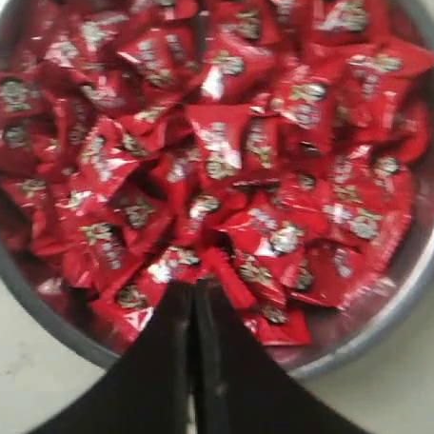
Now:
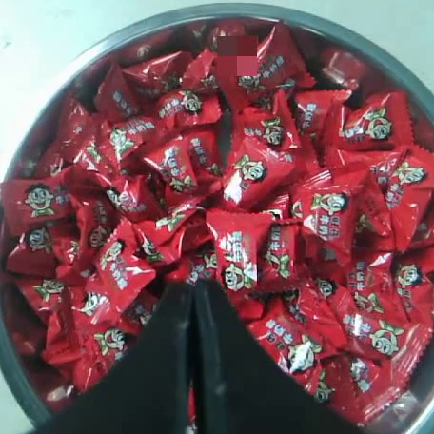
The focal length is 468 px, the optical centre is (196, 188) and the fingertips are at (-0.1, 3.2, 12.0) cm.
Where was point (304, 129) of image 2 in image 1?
[281, 24]
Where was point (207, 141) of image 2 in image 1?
[183, 36]
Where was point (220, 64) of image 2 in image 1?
out of view
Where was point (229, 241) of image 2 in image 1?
[211, 132]
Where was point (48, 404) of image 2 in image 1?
[41, 295]
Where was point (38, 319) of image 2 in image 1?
[21, 214]
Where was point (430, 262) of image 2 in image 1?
[407, 152]
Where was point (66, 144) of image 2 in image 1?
[35, 40]
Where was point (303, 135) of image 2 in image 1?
[280, 29]
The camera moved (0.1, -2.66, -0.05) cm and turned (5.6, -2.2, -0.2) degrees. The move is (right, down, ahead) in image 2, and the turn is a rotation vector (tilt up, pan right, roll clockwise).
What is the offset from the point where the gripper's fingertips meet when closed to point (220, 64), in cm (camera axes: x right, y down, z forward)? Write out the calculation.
In image 1: out of view, so can't triangulate
Depth ≈ 24.0 cm
Right of the camera = (x − centre x) × depth / focal length = (220 − 196) × 24.0 / 468 = 1.2 cm
Down from the camera = (y − centre y) × depth / focal length = (64 − 188) × 24.0 / 468 = -6.4 cm
From the fingertips = (right, down, depth) − fingertips = (1.2, -6.4, 24.0) − (-0.1, 3.2, 12.0) = (1.3, -9.6, 12.0) cm
Would closing now pinch that exact spot? no
